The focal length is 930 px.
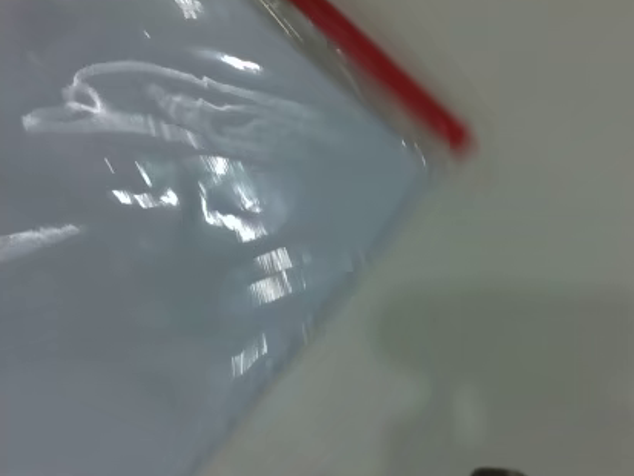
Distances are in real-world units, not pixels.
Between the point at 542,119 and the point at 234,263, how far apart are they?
4.76 inches

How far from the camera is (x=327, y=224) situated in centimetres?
32.8

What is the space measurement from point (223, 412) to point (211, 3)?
14.5 centimetres

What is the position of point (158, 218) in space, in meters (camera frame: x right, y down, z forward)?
(-0.055, -0.007, 0.329)

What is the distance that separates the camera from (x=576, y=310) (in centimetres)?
32.4

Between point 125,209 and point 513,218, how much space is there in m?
0.136

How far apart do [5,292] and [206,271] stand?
6.9cm

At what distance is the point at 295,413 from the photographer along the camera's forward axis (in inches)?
12.61

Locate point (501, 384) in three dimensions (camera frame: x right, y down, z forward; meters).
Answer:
(0.064, 0.051, 0.321)

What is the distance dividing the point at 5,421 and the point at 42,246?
0.200 ft

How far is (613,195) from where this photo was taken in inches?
12.98

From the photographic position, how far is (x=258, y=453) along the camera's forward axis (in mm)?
319

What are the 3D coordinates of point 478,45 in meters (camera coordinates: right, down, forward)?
(0.058, -0.069, 0.337)

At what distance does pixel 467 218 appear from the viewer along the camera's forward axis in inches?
12.95

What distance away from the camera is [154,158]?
33.2 centimetres

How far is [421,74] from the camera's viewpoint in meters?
0.336

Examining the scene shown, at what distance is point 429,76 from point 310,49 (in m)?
0.043

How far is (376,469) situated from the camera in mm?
318
